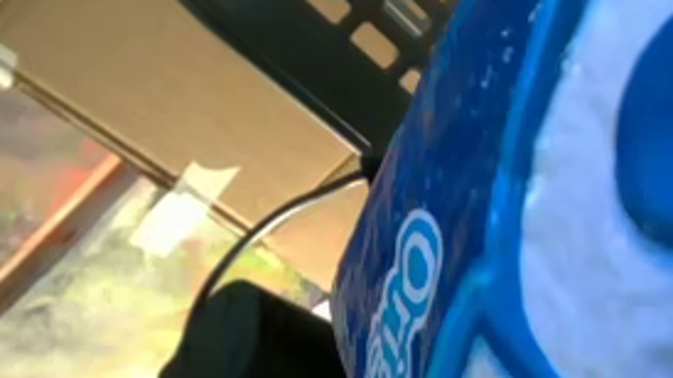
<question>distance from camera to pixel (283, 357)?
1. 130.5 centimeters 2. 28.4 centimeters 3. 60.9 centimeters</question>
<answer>2</answer>
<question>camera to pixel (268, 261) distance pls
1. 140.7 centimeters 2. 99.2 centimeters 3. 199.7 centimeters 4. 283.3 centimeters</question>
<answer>2</answer>
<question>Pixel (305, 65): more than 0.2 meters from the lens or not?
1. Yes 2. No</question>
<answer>1</answer>
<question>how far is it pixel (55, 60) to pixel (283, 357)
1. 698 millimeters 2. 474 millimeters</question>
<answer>1</answer>
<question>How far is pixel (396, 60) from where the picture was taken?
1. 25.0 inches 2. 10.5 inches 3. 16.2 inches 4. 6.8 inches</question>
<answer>3</answer>
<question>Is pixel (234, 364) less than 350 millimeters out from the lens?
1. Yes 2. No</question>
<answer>1</answer>
